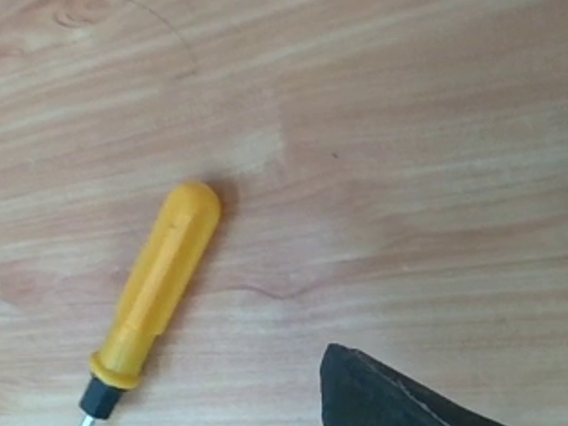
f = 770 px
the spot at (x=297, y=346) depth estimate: 0.244 m
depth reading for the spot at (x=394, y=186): 0.233 m
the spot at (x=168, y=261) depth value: 0.242 m
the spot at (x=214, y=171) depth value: 0.254 m
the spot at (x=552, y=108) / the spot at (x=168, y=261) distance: 0.112 m
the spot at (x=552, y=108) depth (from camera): 0.218 m
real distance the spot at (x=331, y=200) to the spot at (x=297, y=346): 0.046 m
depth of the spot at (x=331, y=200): 0.239 m
